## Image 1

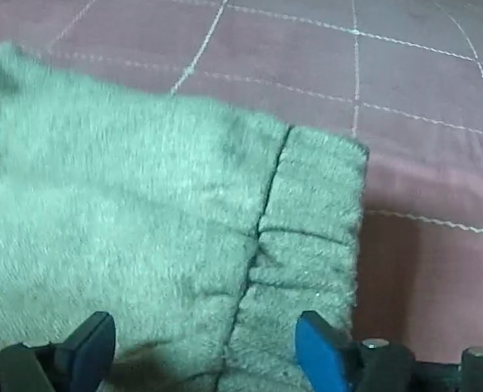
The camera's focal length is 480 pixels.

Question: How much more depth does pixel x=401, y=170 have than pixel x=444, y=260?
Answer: Pixel x=401, y=170 is 65mm farther back.

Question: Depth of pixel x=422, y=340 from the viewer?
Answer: The camera is 231mm from pixel x=422, y=340.

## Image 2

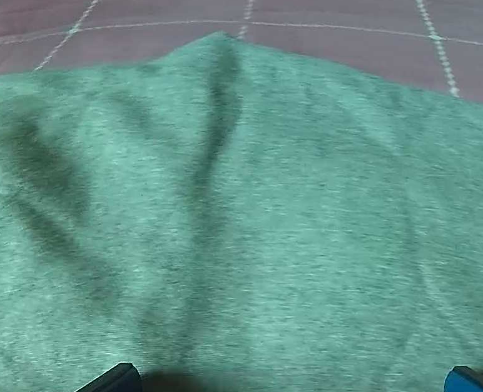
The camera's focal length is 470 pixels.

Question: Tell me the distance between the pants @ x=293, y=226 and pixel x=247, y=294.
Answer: Roughly 38mm in a straight line.

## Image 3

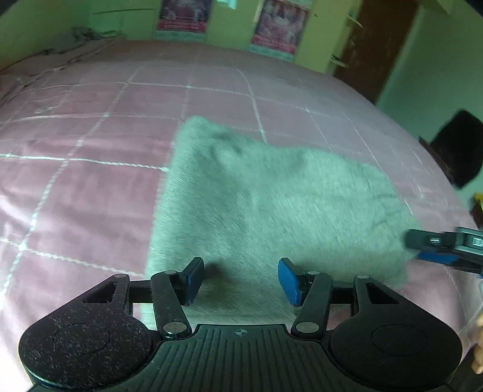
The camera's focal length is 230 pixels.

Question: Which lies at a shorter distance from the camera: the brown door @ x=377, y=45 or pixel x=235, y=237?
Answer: Pretty sure it's pixel x=235, y=237.

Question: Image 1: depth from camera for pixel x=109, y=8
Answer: The camera is 518mm from pixel x=109, y=8.

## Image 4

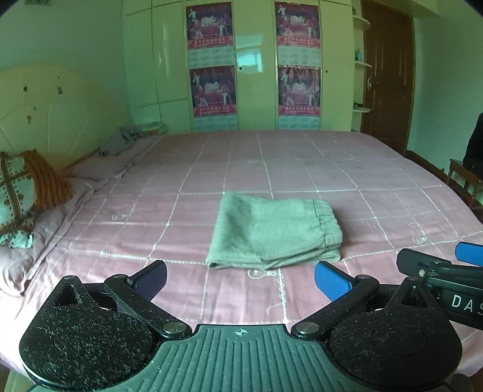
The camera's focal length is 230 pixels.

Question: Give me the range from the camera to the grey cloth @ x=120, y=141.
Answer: About 1197mm.

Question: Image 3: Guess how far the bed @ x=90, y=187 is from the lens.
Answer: 189mm, roughly.

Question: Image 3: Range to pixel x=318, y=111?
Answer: Depth: 514mm.

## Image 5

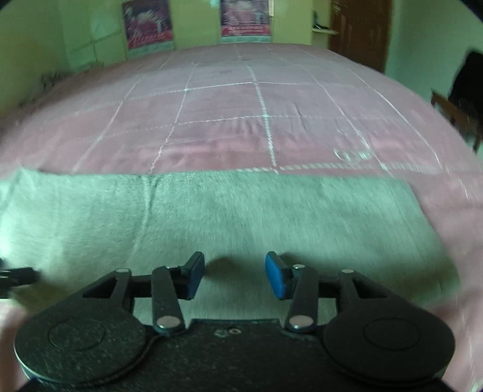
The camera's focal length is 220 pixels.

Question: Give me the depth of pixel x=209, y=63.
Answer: Approximately 638mm.

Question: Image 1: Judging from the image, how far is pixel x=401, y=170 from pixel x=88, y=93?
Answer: Estimated: 228mm.

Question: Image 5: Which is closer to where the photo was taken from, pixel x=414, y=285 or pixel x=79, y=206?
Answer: Pixel x=414, y=285, I think.

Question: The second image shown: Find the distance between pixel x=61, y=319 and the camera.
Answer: I'd estimate 167mm.

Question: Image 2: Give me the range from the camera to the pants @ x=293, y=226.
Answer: The depth is 195mm.

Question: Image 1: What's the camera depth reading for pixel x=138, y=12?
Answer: Roughly 515mm.

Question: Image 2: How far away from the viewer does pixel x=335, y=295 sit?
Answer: Around 171mm.

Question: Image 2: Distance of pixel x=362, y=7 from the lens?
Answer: Maybe 376mm.

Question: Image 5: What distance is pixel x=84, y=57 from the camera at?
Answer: That's 1273mm.

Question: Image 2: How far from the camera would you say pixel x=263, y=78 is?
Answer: It's roughly 268mm from the lens.

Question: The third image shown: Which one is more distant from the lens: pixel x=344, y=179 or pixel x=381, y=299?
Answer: Pixel x=344, y=179, by depth.

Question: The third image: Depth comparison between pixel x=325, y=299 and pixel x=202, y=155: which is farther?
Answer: The farther one is pixel x=202, y=155.

